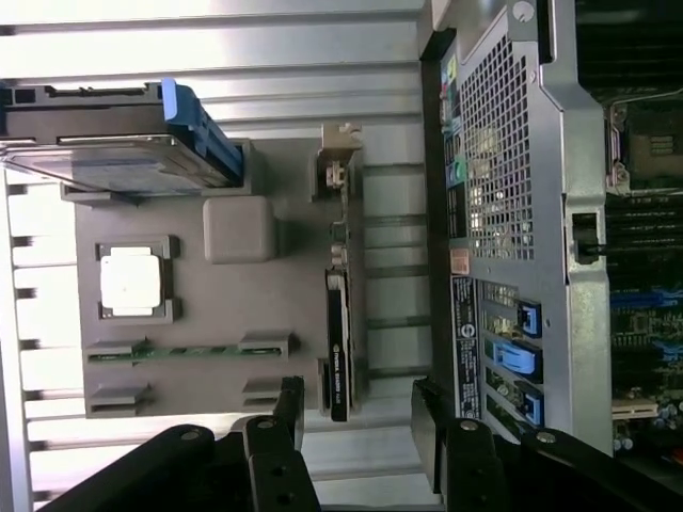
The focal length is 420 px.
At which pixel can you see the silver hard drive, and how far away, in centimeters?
(108, 142), 17.4 centimeters

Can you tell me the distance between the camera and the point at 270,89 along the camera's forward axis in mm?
325

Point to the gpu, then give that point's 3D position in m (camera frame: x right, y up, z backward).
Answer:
[336,331], at (-0.002, -0.042, -0.248)

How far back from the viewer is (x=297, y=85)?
325mm

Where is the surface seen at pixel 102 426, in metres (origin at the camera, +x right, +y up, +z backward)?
(-0.187, -0.130, -0.328)

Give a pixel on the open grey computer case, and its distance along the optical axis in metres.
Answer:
(512, 159), 0.205 metres

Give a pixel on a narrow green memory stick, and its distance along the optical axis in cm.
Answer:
[180, 350], 30.8 cm

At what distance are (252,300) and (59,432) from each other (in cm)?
18.7

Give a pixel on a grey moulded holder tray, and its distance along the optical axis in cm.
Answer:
(212, 309), 32.1 cm

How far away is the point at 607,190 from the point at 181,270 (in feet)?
1.072

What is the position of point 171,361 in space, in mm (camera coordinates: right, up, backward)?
(-118, -70, -293)

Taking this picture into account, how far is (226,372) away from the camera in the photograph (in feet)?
1.054

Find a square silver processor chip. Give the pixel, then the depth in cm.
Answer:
(133, 284), 30.2 cm

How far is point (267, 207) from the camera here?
183mm

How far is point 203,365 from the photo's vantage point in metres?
0.321

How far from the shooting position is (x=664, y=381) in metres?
0.319

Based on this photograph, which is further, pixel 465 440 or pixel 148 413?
pixel 148 413

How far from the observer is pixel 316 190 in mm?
286

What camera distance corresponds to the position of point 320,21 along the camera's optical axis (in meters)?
0.323

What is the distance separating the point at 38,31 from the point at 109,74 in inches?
2.46

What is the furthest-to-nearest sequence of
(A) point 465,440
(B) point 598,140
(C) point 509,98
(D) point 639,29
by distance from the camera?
1. (D) point 639,29
2. (C) point 509,98
3. (B) point 598,140
4. (A) point 465,440

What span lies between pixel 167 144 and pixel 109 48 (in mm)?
210

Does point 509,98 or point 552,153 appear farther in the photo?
point 509,98
